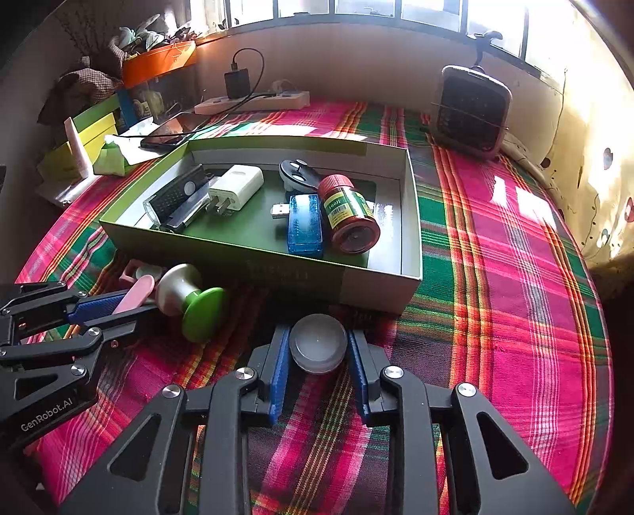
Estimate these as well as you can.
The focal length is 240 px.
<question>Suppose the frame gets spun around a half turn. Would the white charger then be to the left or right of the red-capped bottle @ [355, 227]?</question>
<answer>right</answer>
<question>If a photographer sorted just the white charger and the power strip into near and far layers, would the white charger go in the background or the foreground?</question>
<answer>the foreground</answer>
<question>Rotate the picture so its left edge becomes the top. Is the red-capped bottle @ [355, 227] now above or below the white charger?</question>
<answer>below</answer>
